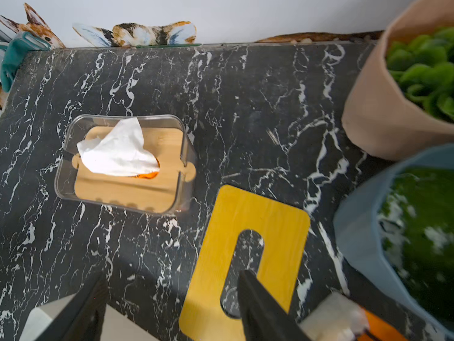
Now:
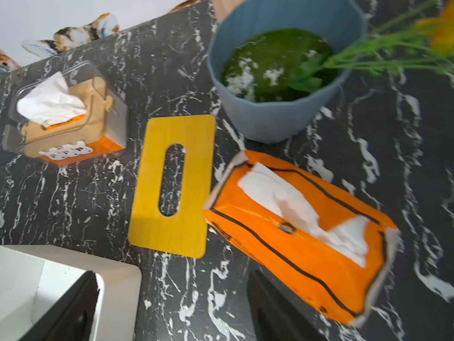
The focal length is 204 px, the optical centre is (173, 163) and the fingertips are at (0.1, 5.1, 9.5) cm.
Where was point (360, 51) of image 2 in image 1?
out of view
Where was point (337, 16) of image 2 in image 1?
out of view
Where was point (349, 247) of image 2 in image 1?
out of view
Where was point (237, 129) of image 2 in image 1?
[336, 243]
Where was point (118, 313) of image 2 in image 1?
out of view
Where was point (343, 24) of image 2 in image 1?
out of view
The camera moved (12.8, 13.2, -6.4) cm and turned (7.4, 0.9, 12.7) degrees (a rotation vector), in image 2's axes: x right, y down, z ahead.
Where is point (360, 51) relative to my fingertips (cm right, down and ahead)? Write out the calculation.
In image 1: out of view, so can't triangulate
Depth by eye ≈ 15.4 cm
Right of the camera ≈ 14.2 cm
Down from the camera ≈ -7.9 cm
Offset = (right, down, depth) - fingertips = (14.2, -7.9, 15.4) - (0.1, 5.1, 9.5) = (14.1, -13.0, 5.9) cm
Between the fingers? no
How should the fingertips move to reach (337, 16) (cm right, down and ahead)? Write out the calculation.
In image 1: out of view, so can't triangulate
Depth by eye ≈ 20.2 cm
Right of the camera ≈ 16.3 cm
Down from the camera ≈ -13.5 cm
Offset = (right, down, depth) - fingertips = (16.3, -13.5, 20.2) - (0.1, 5.1, 9.5) = (16.2, -18.6, 10.7) cm
Between the fingers? no
